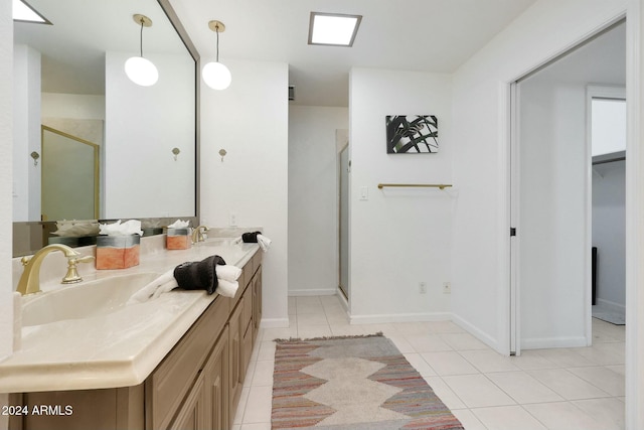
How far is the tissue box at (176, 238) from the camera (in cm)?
172.6
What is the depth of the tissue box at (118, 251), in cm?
110.9
